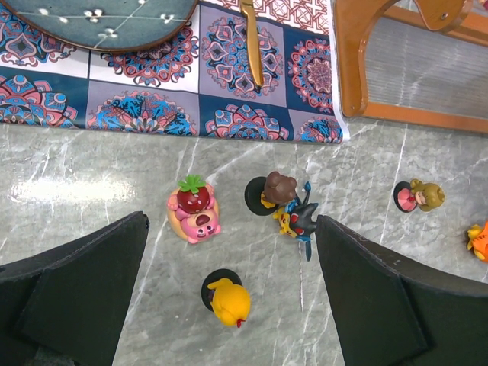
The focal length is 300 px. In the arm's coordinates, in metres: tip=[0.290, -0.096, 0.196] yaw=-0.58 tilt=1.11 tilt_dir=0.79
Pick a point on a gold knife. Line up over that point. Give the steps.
Gold knife: pixel (252, 49)
Spot straight below the gripper: (176, 230)
Offset right in the picture ≈ 0.081 m
Offset up in the picture ≈ 0.231 m
Picture right, in the arm's axes = (cos(yaw), sin(yaw)) = (cos(-0.58), sin(-0.58)) = (0.836, -0.548)
Picture up, in the arm's axes = (-sin(yaw), cos(yaw)) = (0.548, 0.836)
Move = offset right * picture right + offset up * picture up = 0.081 * (0.836, -0.548) + 0.231 * (0.548, 0.836) = (0.194, 0.149) m
Target = tip + move = (0.290, -0.096) + (0.194, 0.149) = (0.484, 0.053) m
Length of the move = sqrt(0.194^2 + 0.149^2) = 0.245 m
Lined up to begin with (within 0.02 m)? 0.245 >= 0.02, so no
